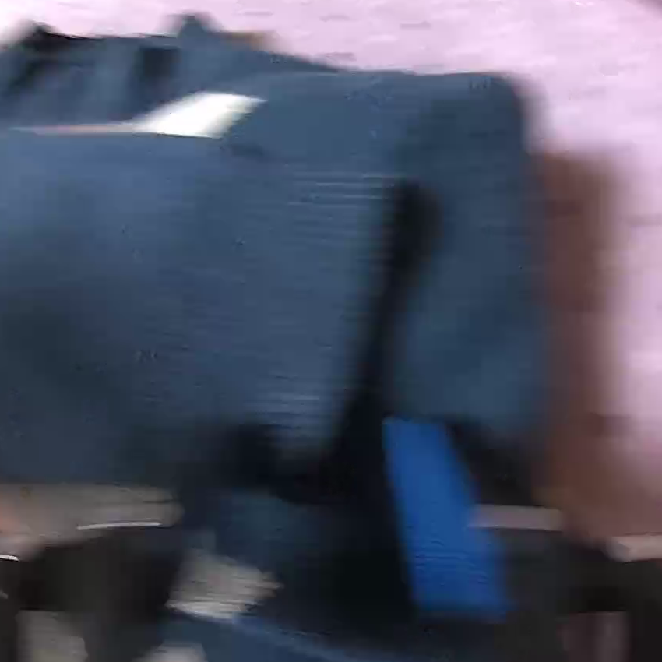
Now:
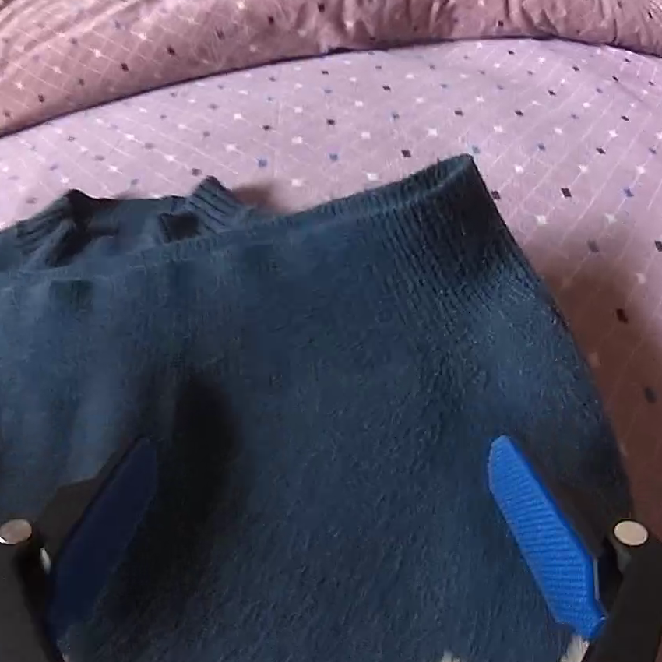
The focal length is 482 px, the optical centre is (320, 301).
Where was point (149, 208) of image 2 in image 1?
[127, 44]
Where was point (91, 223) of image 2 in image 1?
[61, 56]
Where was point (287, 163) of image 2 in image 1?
[290, 17]
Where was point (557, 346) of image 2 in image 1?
moved
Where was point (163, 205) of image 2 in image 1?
[144, 42]
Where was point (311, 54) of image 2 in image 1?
out of view
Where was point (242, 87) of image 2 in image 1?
out of view
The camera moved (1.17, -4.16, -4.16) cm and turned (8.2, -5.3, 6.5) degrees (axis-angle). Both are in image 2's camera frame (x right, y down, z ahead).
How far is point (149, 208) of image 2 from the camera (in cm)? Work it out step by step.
Same point in image 1: (127, 44)
Lens distortion: too large to triangulate
Depth by eye ≈ 32.0 cm
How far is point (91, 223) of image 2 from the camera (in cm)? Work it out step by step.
Same point in image 1: (61, 56)
Lens distortion: too large to triangulate
Depth by eye ≈ 31.0 cm
